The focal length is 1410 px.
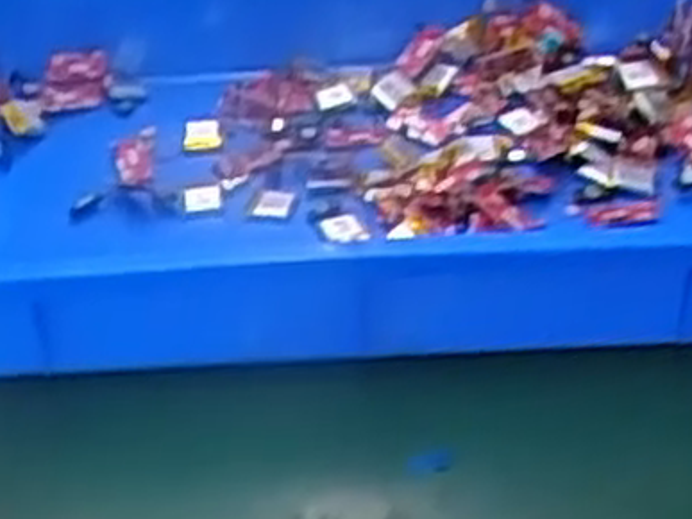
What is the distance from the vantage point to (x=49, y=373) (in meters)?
0.558

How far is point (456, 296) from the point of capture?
0.534 m

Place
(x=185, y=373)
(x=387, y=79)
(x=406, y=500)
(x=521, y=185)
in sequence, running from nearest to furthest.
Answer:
(x=406, y=500), (x=185, y=373), (x=521, y=185), (x=387, y=79)

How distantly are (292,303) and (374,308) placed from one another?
0.103ft

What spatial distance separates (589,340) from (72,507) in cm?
21.1

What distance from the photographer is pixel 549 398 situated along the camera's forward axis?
552 mm

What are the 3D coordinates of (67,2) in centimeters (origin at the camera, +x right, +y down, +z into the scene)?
(-14.0, -12.9, 71.1)

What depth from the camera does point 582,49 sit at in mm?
714

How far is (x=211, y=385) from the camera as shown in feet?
1.847

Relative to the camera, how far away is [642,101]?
26.25 inches

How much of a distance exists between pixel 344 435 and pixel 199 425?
5.9 centimetres

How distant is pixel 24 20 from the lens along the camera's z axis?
0.706 meters

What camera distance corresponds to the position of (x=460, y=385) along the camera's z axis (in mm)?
556

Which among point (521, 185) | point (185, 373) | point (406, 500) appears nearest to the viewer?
point (406, 500)

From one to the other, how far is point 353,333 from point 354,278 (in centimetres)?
3.4

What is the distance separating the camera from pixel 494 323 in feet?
1.804

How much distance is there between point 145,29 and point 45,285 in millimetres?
246

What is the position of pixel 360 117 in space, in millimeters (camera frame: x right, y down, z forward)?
(7, -69, 692)

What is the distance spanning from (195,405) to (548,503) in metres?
0.146

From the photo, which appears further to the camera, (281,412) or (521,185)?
(521,185)

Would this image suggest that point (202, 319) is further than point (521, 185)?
No

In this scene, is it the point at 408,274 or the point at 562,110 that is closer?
the point at 408,274

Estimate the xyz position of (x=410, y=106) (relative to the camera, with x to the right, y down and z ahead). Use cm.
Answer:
(3.1, -7.4, 69.5)
